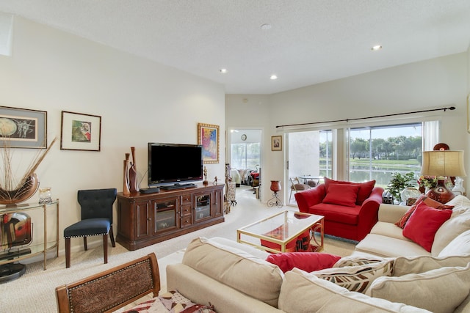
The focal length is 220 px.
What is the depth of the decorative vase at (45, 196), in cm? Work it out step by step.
Opposite edges: (45, 187), (45, 203)
True span ≈ 19.5 cm
Apparent span = 203 - 187 = 16 px
Depth = focal length × true span / apparent span = 220 × 19.5 / 16 = 268.1 cm
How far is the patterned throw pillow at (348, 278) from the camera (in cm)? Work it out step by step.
Opposite edges: (313, 274), (394, 259)
True span ≈ 36.9 cm
Apparent span = √((394 - 313)² + (274 - 259)²) = 82 px
Depth = focal length × true span / apparent span = 220 × 36.9 / 82 = 99.0 cm
